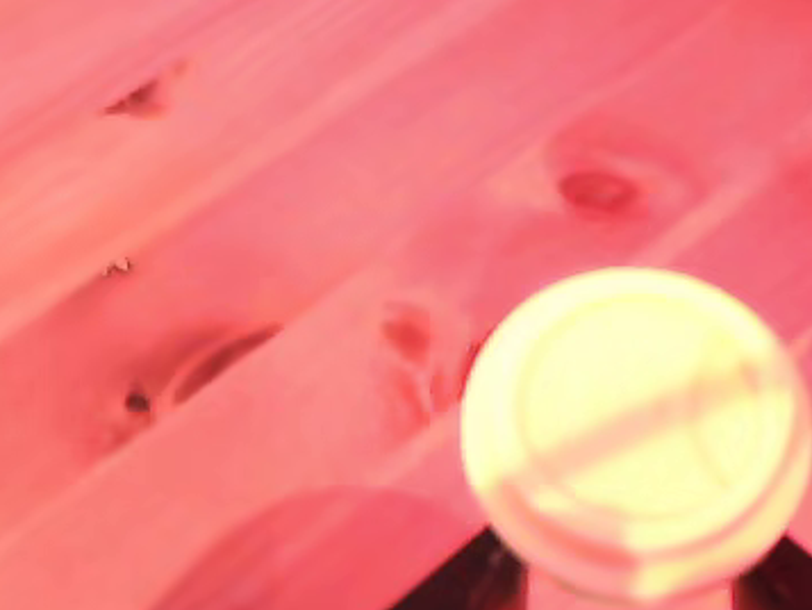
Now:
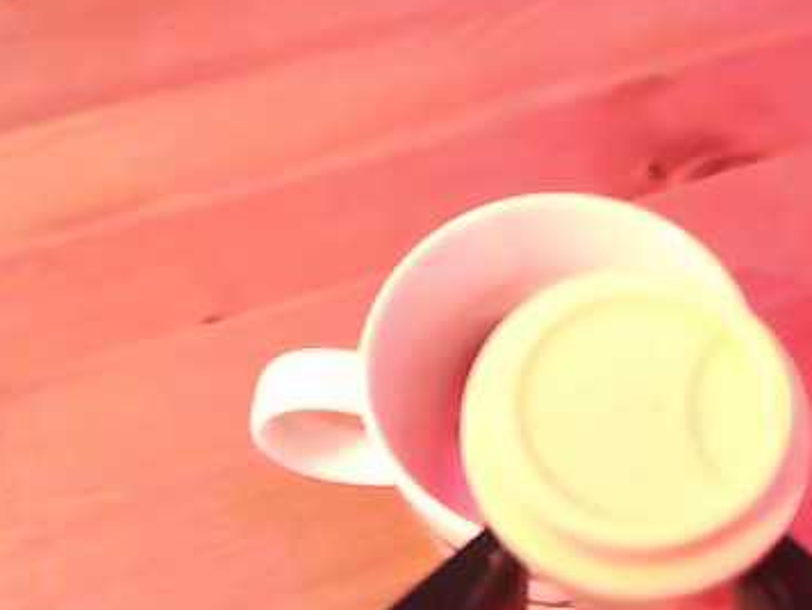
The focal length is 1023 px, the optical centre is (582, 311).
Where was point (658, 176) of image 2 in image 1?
[140, 408]
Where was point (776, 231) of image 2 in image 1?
[306, 429]
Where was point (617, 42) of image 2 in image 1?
[53, 233]
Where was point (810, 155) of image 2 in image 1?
[329, 310]
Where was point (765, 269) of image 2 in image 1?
[302, 488]
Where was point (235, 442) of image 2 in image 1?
out of view
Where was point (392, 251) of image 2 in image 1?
out of view
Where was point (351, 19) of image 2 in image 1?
out of view
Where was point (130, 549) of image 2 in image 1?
out of view
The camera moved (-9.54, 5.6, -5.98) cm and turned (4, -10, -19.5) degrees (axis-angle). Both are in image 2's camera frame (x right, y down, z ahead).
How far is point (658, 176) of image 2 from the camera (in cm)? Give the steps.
Same point in image 1: (140, 408)
Lens distortion: small
Without the rotation = (140, 408) rotated by (-4, 10, 19.5) degrees = (316, 355)
Disparity in x = 316 - 658 = -342 px
Pixels from centre = 316 - 582 = -266 px
Depth = (focal length * move right - pixels from centre * move ahead) / disparity = (1023 * (-9.54) - (-266) * (-5.98)) / (-342) = (-9759.42 - 1590.68) / (-342) = -11350.1 / (-342) = 33.2 cm
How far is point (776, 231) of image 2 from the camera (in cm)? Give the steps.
Same point in image 1: (306, 429)
Lens distortion: small
Without the rotation = (306, 429) rotated by (-4, 10, 19.5) degrees = (452, 428)
Disparity in x = 452 - 776 = -324 px
Pixels from centre = 452 - 582 = -130 px
Depth = (focal length * move right - pixels from centre * move ahead) / disparity = (1023 * (-9.54) - (-130) * (-5.98)) / (-324) = (-9759.42 - 777.4) / (-324) = -10536.82 / (-324) = 32.5 cm
